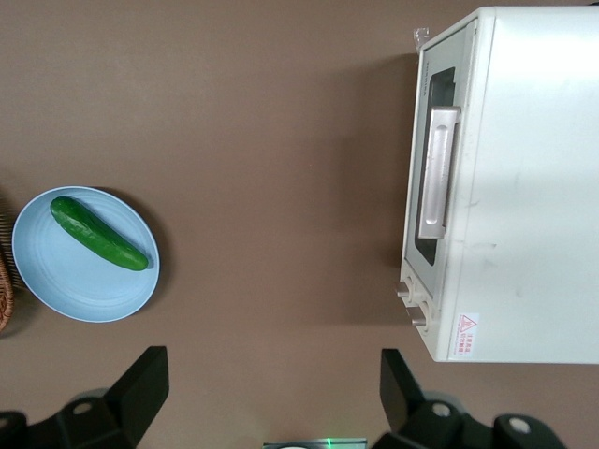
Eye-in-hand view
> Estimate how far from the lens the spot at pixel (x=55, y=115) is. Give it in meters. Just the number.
0.52
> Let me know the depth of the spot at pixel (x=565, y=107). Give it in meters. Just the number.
0.32
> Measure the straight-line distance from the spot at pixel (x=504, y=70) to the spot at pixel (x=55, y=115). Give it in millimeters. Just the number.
573
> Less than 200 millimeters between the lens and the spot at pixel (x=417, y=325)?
No.
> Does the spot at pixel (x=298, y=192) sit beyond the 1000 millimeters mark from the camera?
No.
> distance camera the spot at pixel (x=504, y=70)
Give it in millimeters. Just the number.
313
